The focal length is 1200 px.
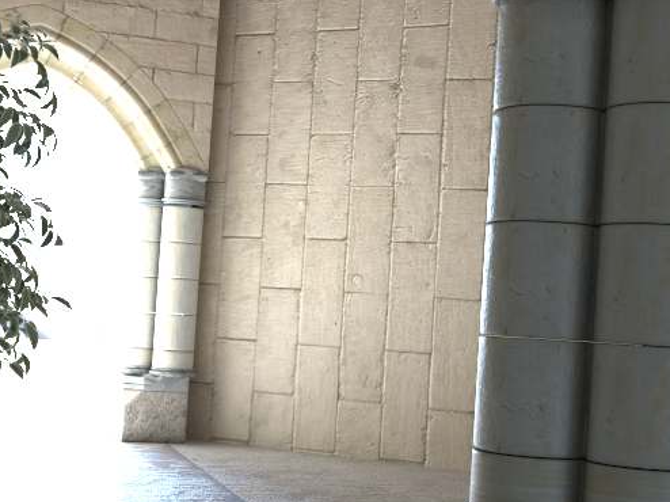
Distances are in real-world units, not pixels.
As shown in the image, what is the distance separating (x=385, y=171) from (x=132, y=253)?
1770mm

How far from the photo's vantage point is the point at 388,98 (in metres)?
7.58

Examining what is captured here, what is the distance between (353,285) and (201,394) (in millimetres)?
1325

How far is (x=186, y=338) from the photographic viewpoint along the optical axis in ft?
25.6

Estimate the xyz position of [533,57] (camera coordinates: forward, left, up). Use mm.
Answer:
(2386, -396, 385)

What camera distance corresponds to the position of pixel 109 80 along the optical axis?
7775 mm

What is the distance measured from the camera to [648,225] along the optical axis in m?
2.25

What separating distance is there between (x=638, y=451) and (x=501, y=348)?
338 millimetres

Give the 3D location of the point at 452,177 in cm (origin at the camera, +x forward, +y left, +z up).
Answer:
(733, -72, 45)

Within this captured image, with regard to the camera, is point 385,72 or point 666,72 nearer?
point 666,72

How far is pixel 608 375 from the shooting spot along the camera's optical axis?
2274 millimetres

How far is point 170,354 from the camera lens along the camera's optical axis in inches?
306

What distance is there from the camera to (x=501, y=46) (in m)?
2.47

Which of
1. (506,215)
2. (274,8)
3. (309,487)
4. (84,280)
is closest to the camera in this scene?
(506,215)

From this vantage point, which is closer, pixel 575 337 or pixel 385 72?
pixel 575 337

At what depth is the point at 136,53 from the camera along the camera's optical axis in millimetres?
7809

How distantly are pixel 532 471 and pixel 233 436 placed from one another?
5727 millimetres

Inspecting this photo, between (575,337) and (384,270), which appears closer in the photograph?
(575,337)

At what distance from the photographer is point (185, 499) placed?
17.7 feet

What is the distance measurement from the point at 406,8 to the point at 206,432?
304 centimetres

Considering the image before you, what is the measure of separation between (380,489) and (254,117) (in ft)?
9.68

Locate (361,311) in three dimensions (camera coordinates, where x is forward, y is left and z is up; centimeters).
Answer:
(754, -17, -38)

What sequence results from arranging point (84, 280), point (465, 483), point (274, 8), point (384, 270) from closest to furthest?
point (465, 483) → point (384, 270) → point (274, 8) → point (84, 280)
